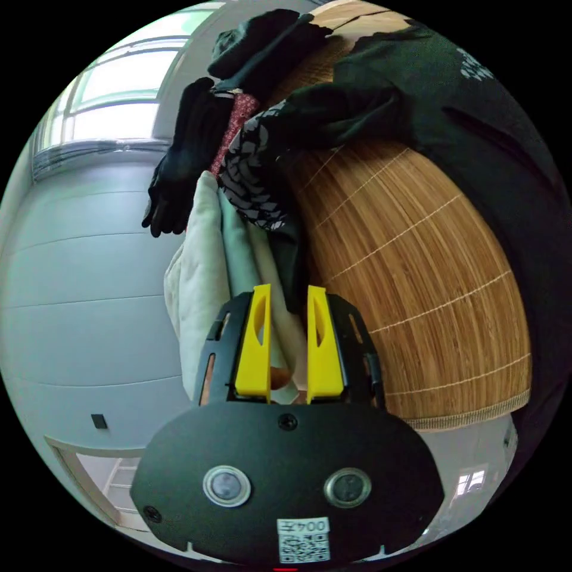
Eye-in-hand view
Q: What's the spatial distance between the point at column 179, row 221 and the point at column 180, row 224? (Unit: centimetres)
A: 1.9 centimetres
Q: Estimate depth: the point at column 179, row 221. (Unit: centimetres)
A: 55.3 centimetres
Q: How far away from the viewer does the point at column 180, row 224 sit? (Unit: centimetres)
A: 57.0 centimetres
